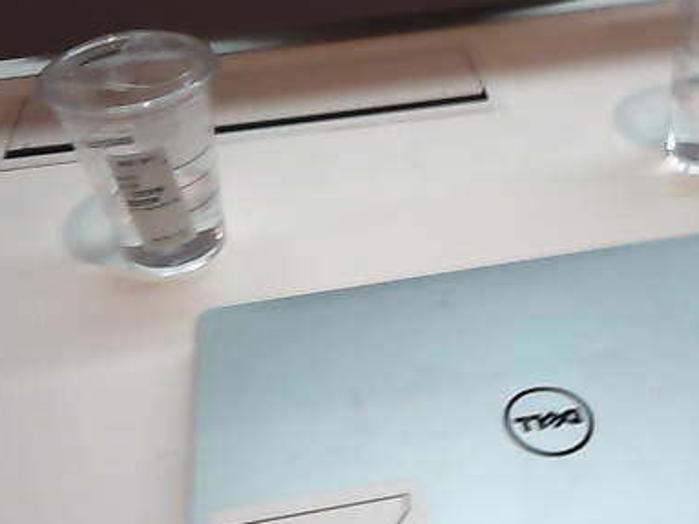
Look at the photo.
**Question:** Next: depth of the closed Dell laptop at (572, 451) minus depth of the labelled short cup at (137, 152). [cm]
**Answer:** around -9.2cm

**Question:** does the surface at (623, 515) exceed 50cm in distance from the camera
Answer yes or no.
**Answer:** no

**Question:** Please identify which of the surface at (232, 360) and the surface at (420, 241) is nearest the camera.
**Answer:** the surface at (232, 360)

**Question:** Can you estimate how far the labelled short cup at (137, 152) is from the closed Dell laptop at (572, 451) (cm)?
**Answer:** around 27.1cm

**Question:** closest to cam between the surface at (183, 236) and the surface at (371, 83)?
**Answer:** the surface at (183, 236)

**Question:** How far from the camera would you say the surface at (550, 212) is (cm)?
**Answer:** around 53.3cm

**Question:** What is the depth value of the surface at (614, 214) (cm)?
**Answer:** around 52.5cm

